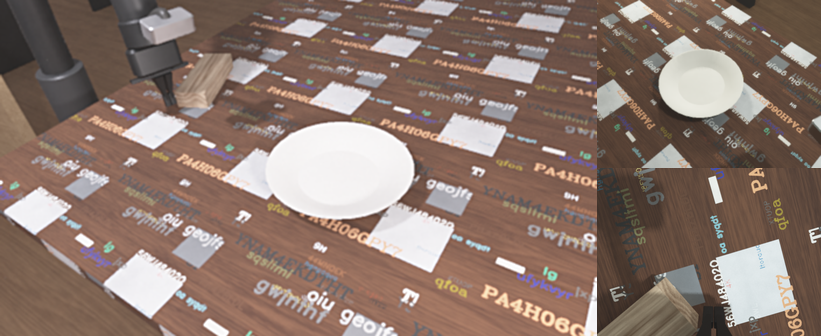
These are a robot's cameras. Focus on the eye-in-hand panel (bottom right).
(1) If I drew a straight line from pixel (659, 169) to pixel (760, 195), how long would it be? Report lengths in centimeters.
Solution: about 10.5 centimeters
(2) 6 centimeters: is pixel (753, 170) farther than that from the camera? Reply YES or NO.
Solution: YES
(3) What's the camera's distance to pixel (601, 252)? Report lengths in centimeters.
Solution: about 15.4 centimeters
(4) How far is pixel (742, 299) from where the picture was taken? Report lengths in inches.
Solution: about 6.3 inches
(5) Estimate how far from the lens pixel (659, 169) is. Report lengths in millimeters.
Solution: about 148 millimeters
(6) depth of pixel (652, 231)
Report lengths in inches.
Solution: about 6.0 inches
